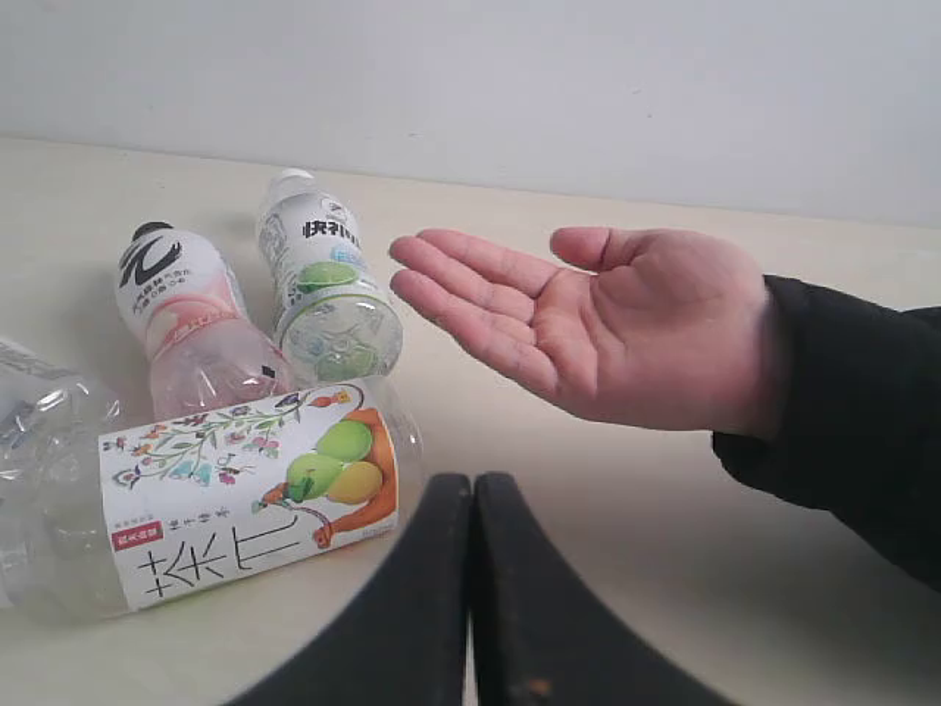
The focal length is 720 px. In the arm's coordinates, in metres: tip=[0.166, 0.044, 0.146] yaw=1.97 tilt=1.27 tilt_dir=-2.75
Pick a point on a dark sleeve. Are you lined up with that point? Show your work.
Dark sleeve: at (853, 414)
Going straight down, the gripper lands: below the picture
Error right in the picture ≈ 0.127 m
Error up in the picture ≈ 0.095 m
Picture right, in the arm's axes = (cos(yaw), sin(yaw)) = (cos(1.97), sin(1.97)) = (-0.389, 0.921)
Picture up, in the arm's axes = (-sin(yaw), cos(yaw)) = (-0.921, -0.389)
Move = error right × picture right + error up × picture up = 0.127 × (-0.389, 0.921) + 0.095 × (-0.921, -0.389) = (-0.137, 0.080) m
Target = tip + move = (0.166, 0.044) + (-0.137, 0.080) = (0.029, 0.124) m
Length of the move = √((-0.137)² + 0.080²) = 0.159 m
Lined up (within 0.02 m)? 0.159 ≥ 0.02, so no
